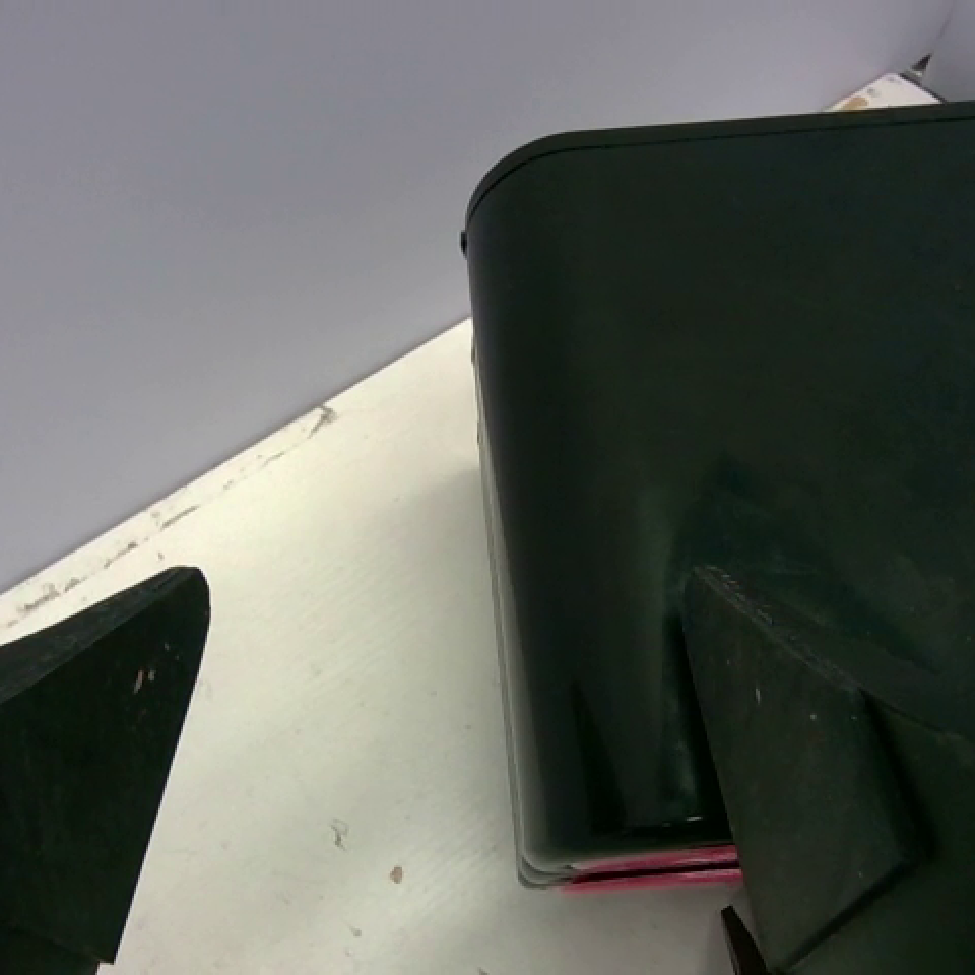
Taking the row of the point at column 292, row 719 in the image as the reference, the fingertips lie above it.
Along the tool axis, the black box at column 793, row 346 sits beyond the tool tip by 5.8 cm.
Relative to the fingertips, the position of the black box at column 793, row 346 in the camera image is higher.
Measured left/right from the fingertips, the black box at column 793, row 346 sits 7.8 cm to the right.
